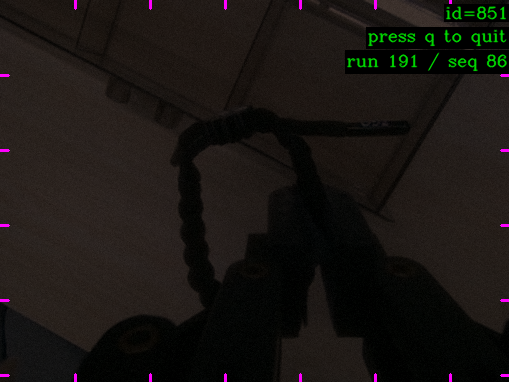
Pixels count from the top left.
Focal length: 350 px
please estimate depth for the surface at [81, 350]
9.8 inches

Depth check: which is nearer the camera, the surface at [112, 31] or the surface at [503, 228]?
the surface at [503, 228]

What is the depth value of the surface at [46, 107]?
7.2 inches

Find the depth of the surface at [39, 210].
7.6 inches

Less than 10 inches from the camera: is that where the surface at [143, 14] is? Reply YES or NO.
YES

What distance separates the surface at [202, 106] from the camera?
6.4 inches

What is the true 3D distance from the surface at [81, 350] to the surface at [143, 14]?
8.8 inches

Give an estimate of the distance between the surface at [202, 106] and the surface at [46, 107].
3.3 inches

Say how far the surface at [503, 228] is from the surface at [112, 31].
7.9 inches

